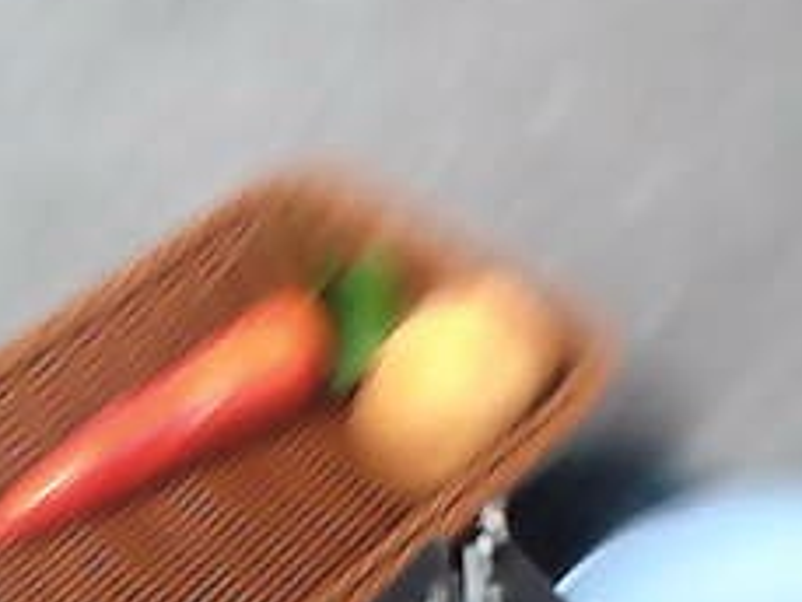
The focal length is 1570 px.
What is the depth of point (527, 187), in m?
0.742
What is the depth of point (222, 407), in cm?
59.6
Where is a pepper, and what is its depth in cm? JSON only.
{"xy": [253, 372], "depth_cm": 59.9}
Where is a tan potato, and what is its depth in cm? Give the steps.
Location: (474, 355)
Endpoints: (396, 328), (500, 432)
Span in the image = sqrt((500 - 396)**2 + (432 - 328)**2) = 147 px
True span ~ 5.1 cm
Distance = focal length * true span / span in the image = 1570 * 5.1 / 147 = 54.5 cm
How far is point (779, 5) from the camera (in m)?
0.832
